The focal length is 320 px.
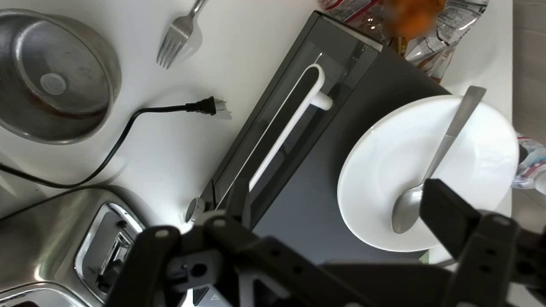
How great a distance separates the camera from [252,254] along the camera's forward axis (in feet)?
0.30

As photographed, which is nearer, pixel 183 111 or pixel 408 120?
pixel 408 120

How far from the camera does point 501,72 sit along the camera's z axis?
0.51 m

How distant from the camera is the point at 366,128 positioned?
29.1 cm

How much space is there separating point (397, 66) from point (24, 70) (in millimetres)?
467

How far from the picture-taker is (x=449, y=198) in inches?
5.29

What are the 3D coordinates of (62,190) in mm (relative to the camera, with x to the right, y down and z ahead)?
(-349, 61, 536)

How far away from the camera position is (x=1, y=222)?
1.746ft

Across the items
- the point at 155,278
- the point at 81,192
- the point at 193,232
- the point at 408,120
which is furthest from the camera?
the point at 81,192

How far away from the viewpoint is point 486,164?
308mm

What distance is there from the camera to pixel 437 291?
0.08m

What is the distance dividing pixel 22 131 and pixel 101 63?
0.462ft

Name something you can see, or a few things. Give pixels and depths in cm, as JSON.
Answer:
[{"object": "white plate", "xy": [382, 170], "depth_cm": 30.0}, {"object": "silver spoon", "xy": [438, 159], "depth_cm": 29.9}]

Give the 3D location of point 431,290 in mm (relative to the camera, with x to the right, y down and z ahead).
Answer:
(42, 37, 84)

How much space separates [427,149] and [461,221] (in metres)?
0.19

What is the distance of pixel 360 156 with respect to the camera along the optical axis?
28.0 centimetres

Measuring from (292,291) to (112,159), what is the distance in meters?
0.52

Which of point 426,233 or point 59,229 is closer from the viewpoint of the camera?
point 426,233
